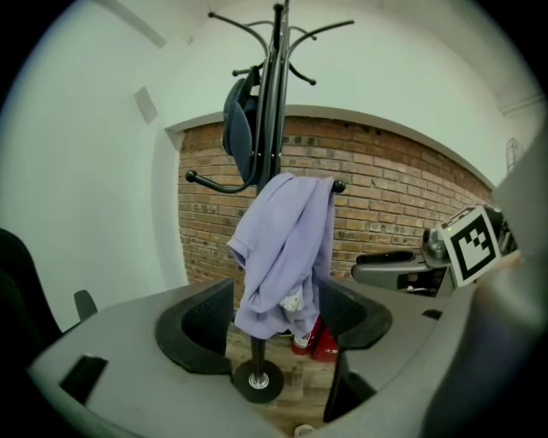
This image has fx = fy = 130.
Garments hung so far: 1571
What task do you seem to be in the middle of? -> Handling clothing at a coat rack
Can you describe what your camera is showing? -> A lavender garment hangs on a black coat rack between dark gripper jaws, with a dark cap higher on the rack, a brick wall behind and a black-and-white square marker on the right.
Estimate the real-world distance between the spot at x=240, y=119 and pixel x=381, y=187. -> 28.0 inches.
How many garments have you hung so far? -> I have hung 1571 garments so far.
Along the viewing direction, how far away is pixel x=288, y=261? -> 5.8 inches.
How far away from the viewer does the spot at x=240, y=119 sit? -> 7.3 inches.
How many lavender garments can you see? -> One
